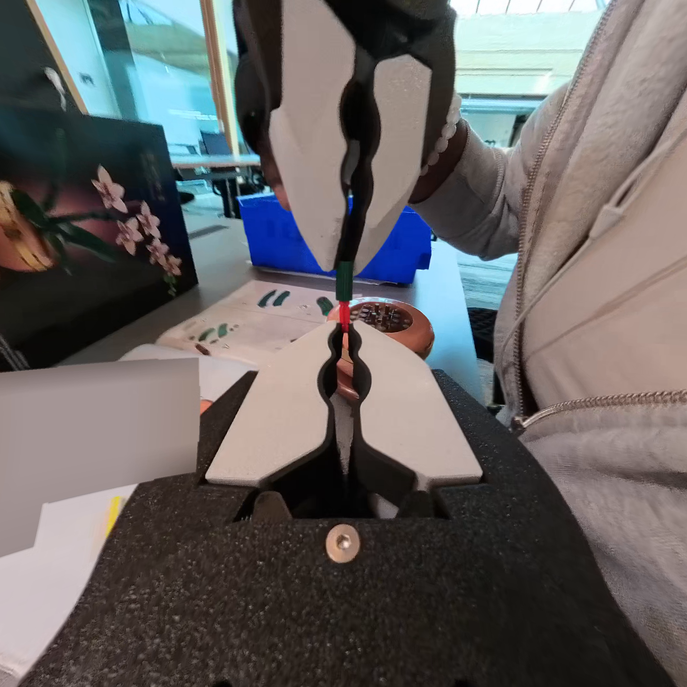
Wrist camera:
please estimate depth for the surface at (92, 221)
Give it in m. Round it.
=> 0.26
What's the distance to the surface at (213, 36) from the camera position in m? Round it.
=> 3.44
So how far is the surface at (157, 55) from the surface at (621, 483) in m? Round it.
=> 6.42
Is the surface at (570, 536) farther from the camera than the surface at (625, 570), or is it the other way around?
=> surface at (625, 570)
